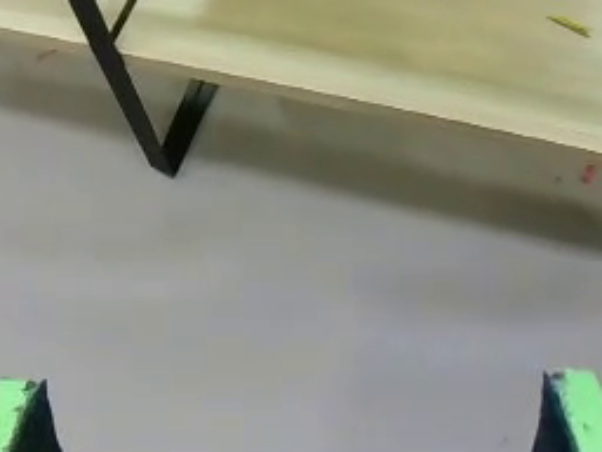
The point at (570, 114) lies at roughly 48 centimetres from the camera.
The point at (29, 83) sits 74 centimetres from the camera.
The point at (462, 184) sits 65 centimetres from the camera.
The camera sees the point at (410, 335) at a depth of 60 centimetres.
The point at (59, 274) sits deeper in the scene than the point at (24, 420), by 53 centimetres.
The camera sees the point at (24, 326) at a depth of 64 centimetres.
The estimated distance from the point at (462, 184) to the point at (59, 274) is 32 centimetres.
